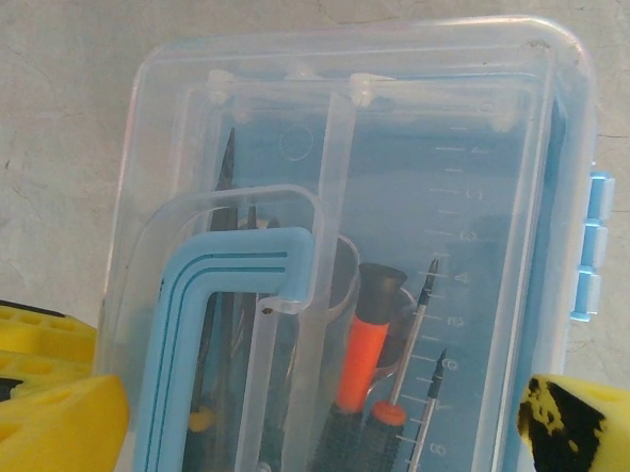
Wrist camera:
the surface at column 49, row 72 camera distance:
14.1 in
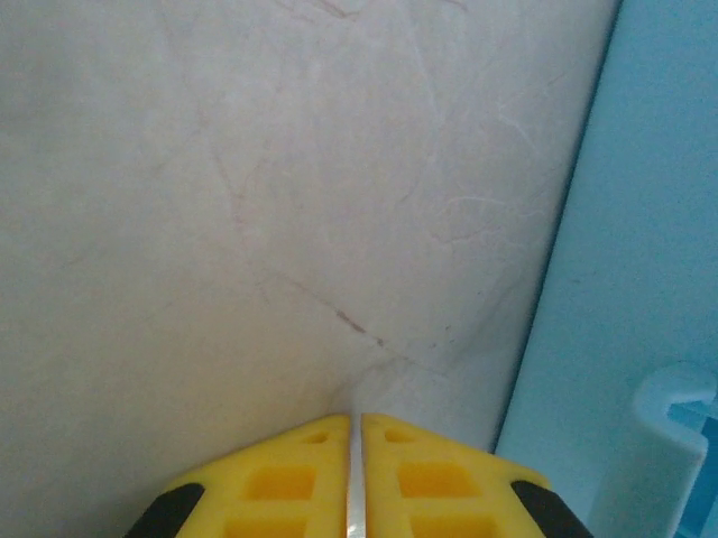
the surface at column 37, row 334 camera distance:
1.9 in
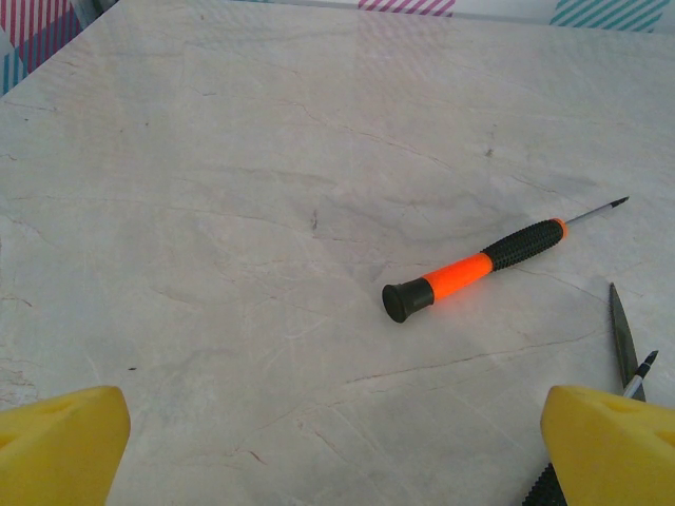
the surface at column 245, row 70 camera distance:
11.7 in
